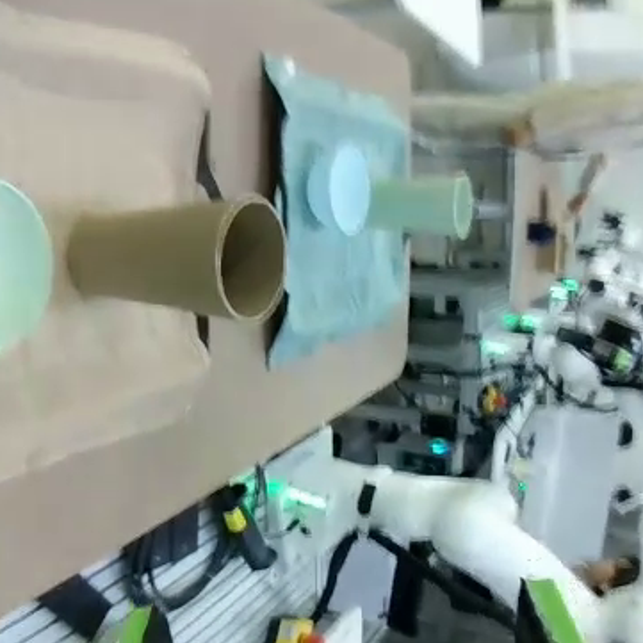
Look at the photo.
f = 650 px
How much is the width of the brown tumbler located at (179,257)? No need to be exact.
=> Maybe 8 centimetres.
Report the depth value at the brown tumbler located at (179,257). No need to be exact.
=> Roughly 45 centimetres from the viewpoint.
